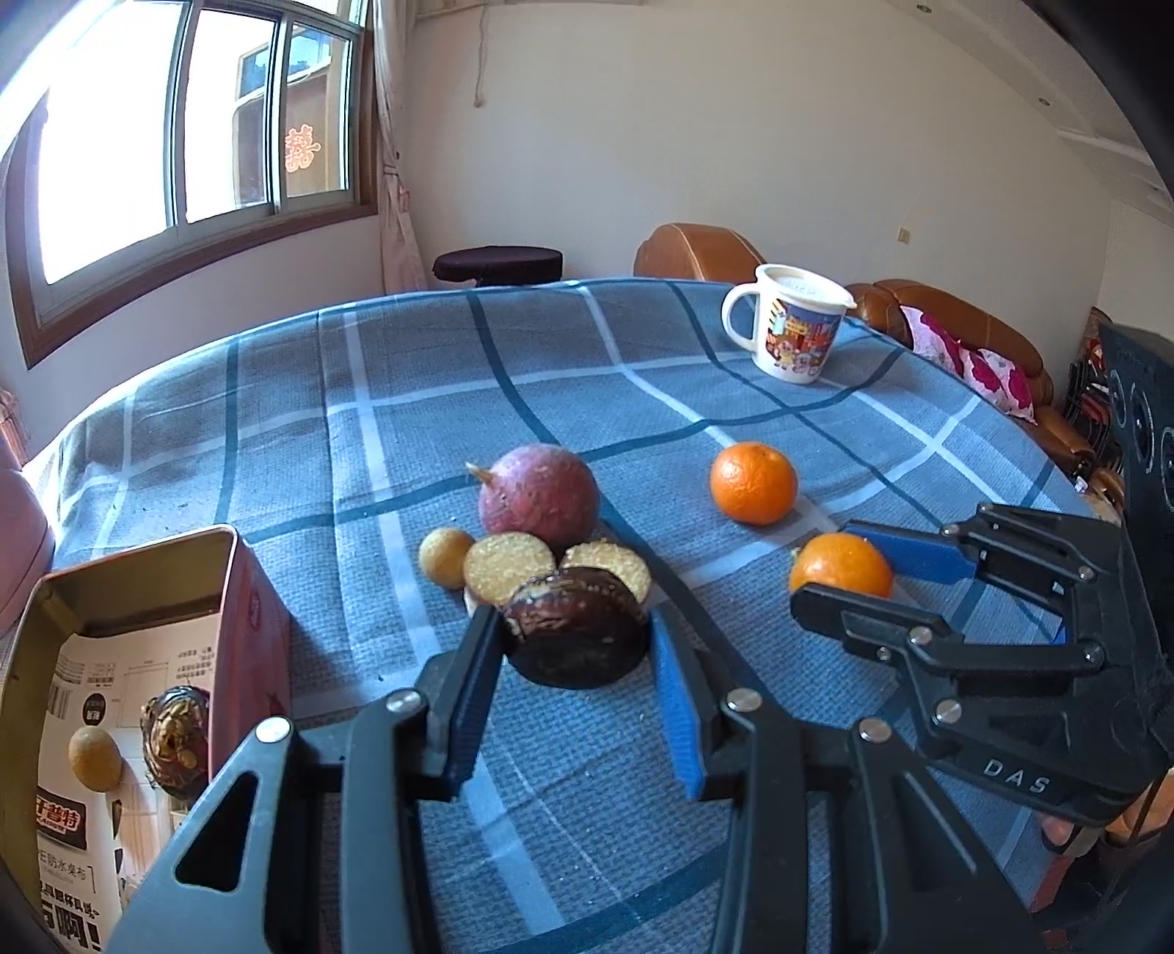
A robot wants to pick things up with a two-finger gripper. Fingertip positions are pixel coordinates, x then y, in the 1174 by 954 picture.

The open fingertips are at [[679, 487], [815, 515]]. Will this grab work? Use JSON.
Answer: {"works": true}

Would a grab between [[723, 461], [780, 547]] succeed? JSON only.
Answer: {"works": true}

